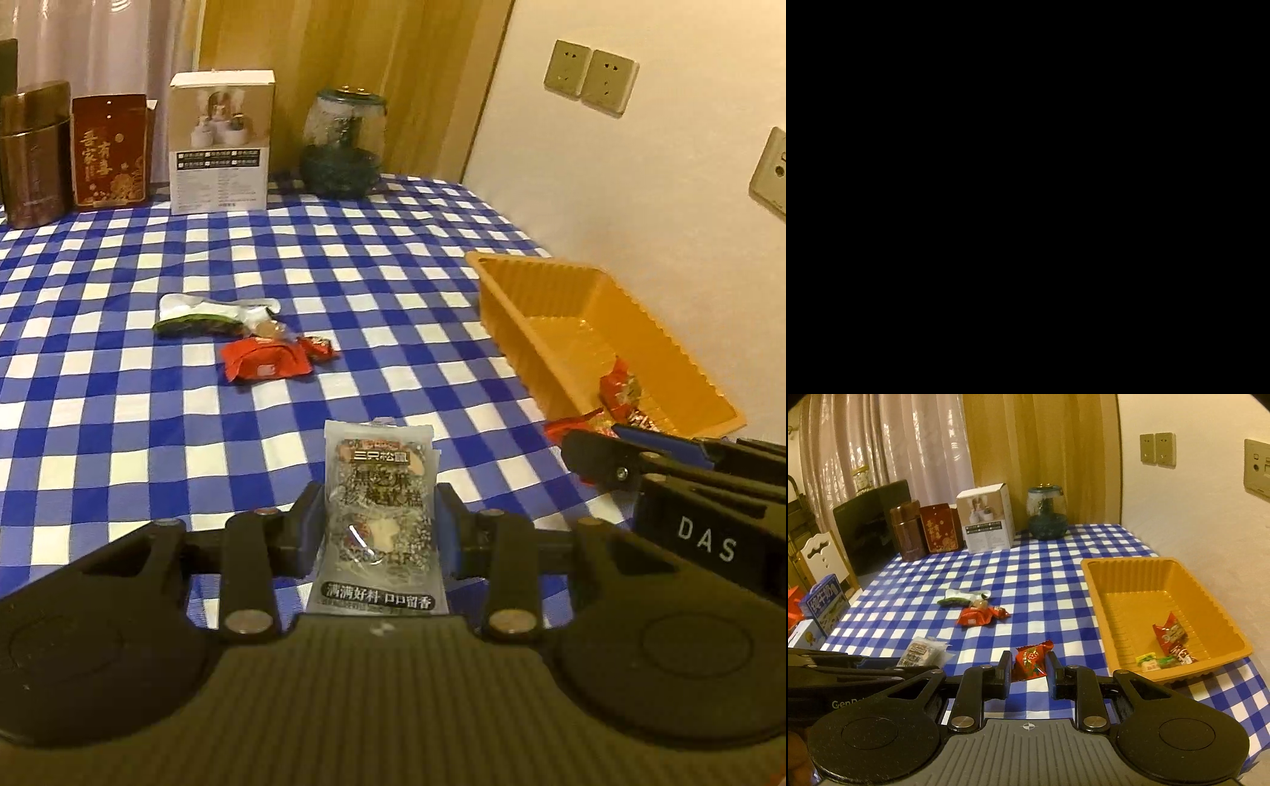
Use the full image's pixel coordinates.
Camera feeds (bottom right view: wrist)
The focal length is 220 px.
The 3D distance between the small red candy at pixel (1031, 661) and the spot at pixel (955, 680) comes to 6.1 centimetres.
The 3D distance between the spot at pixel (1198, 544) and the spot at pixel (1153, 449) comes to 28.6 centimetres.
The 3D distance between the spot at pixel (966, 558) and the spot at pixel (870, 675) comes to 57.4 centimetres.
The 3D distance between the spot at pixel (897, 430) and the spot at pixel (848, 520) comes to 94.9 centimetres.
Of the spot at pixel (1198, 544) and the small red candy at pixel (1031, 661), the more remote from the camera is the spot at pixel (1198, 544).
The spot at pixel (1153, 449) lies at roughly 41.7 centimetres from the camera.
